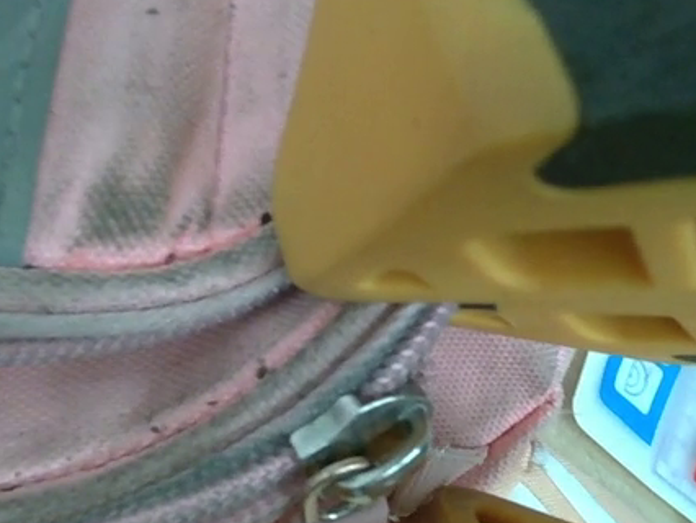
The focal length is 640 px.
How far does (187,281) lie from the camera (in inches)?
2.59

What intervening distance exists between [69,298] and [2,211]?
0.011 meters

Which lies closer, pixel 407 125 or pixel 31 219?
pixel 407 125

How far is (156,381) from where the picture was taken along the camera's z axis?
2.62 inches

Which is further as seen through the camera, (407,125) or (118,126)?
(118,126)

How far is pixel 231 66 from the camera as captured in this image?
7.7 cm

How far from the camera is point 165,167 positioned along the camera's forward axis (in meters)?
0.070

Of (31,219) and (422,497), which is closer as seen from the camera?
(31,219)

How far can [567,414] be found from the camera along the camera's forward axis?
197 mm

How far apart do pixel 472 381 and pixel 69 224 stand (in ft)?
0.165

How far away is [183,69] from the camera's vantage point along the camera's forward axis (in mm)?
75

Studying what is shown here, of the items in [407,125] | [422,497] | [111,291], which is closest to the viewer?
[407,125]

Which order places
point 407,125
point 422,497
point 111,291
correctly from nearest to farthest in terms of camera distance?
1. point 407,125
2. point 111,291
3. point 422,497

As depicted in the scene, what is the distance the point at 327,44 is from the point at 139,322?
0.033 meters

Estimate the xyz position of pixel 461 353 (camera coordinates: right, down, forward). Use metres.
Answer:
(0.014, 0.012, 0.079)

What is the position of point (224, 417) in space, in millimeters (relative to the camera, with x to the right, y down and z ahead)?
(-13, 16, 66)

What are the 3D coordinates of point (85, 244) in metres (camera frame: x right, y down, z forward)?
(-0.026, -0.002, 0.064)

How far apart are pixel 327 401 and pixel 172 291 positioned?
2.0 centimetres

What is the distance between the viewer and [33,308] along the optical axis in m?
0.060

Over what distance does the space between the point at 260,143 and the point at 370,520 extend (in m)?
0.045

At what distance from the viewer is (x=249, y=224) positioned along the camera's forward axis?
0.071m

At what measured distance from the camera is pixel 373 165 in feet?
0.141
